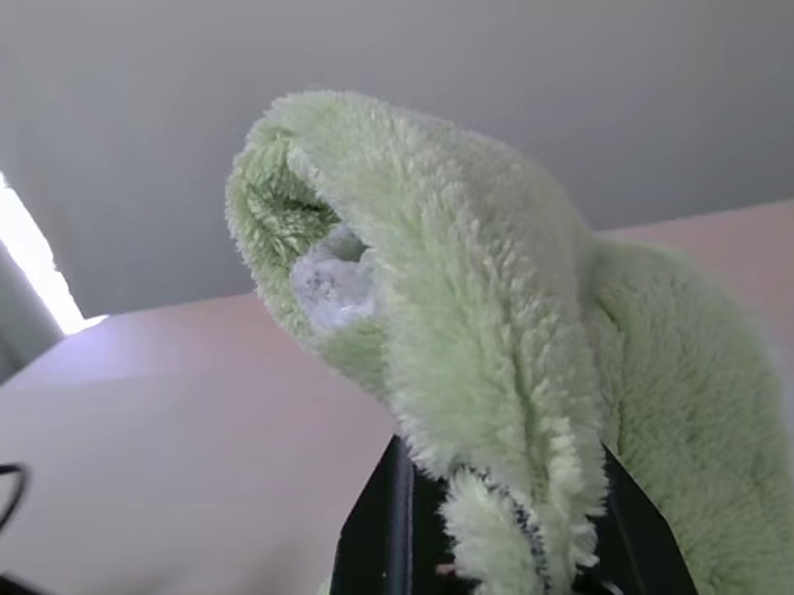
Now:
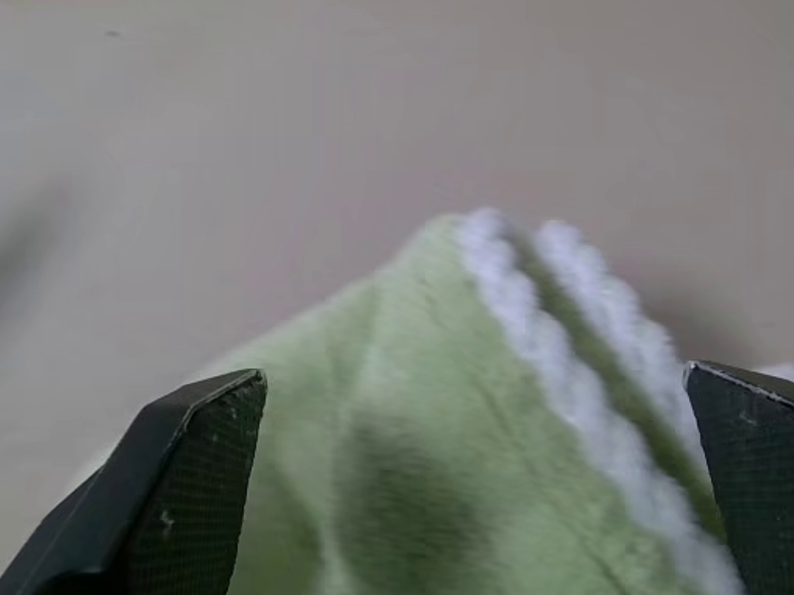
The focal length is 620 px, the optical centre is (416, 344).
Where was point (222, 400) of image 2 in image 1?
on the gripper
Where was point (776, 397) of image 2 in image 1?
on the gripper
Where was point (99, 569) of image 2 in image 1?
on the gripper
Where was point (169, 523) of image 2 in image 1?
on the gripper
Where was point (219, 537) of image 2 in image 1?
on the gripper
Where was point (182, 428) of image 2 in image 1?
on the gripper
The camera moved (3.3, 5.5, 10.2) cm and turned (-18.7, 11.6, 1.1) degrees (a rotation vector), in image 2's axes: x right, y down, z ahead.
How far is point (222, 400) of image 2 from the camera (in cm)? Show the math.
Match in image 1: it moves with the camera, so can't triangulate
Depth by eye ≈ 8.3 cm
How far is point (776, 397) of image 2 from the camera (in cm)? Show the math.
Match in image 1: it moves with the camera, so can't triangulate
Depth by eye ≈ 7.5 cm
